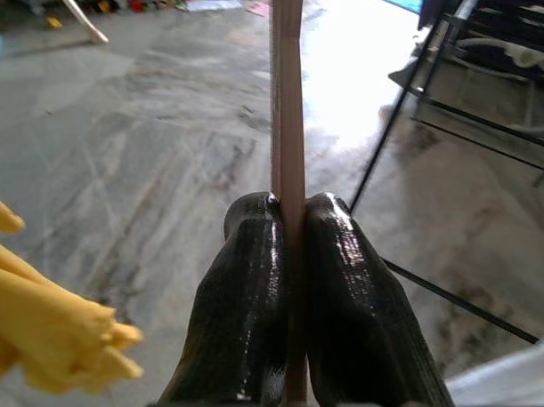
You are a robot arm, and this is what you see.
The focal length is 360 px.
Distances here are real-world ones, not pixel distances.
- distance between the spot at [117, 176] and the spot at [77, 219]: 17 cm
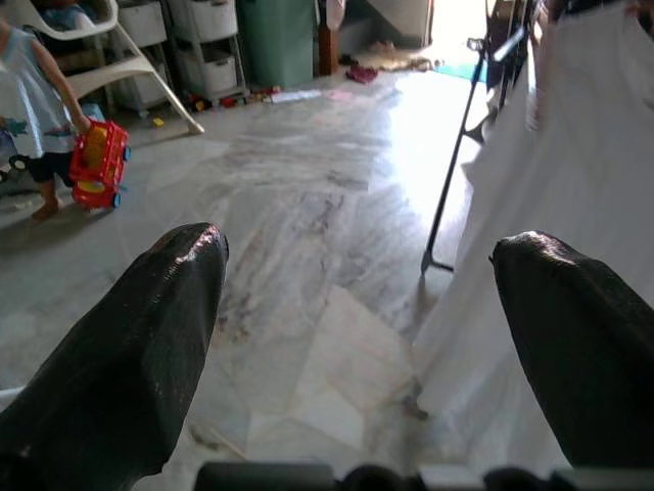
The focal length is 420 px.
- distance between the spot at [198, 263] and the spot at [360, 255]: 120 cm
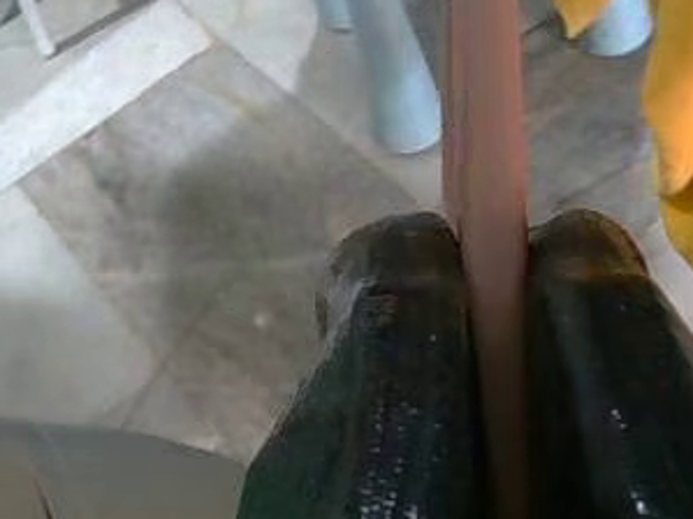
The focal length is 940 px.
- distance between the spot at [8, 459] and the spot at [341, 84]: 88 cm
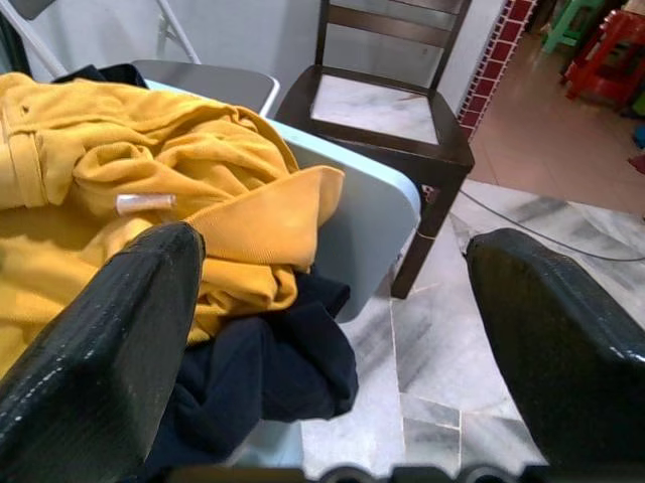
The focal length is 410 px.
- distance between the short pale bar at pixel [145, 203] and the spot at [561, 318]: 21 cm
